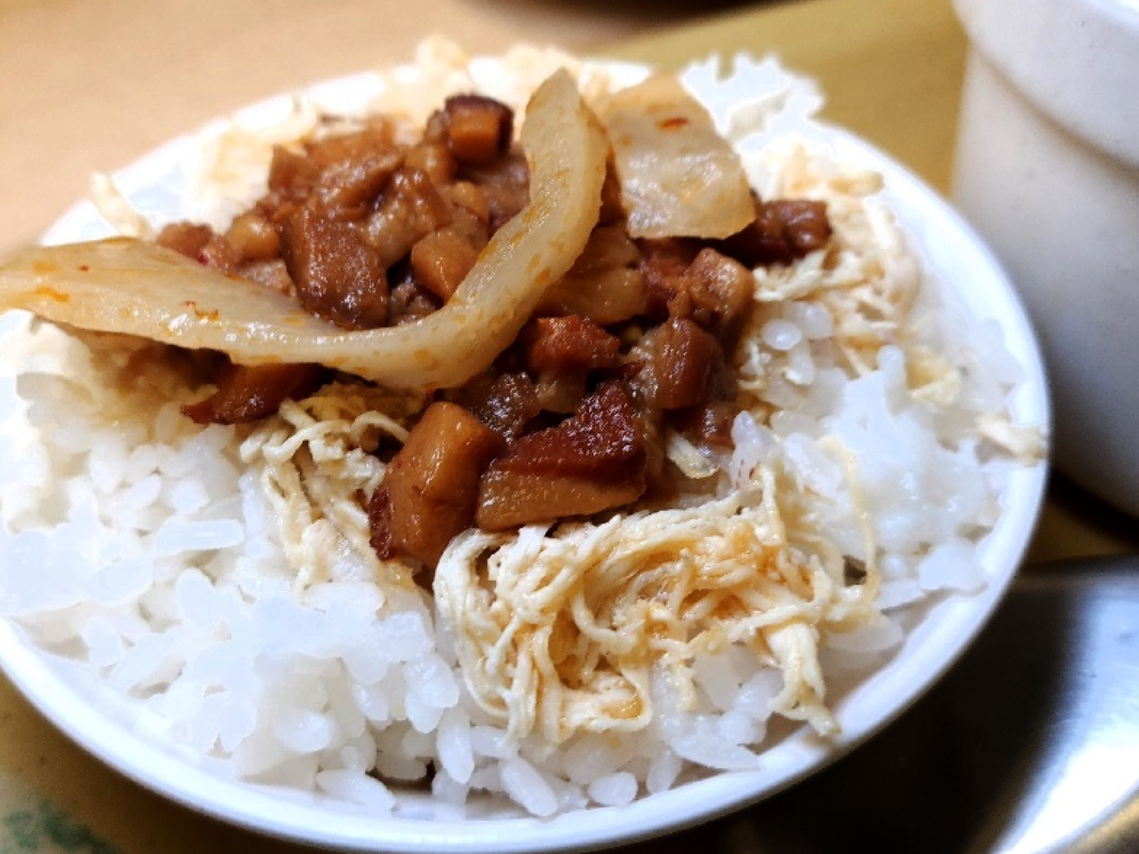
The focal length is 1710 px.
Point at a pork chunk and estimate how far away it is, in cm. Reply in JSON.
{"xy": [570, 466], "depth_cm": 17.1}
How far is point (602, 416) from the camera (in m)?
0.175
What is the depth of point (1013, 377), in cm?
19.6
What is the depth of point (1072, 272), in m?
0.200
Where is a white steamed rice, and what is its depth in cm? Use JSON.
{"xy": [370, 642], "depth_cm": 16.8}
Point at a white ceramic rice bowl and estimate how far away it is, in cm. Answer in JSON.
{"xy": [422, 811], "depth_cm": 16.5}
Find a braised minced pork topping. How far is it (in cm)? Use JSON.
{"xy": [562, 357], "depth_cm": 17.7}
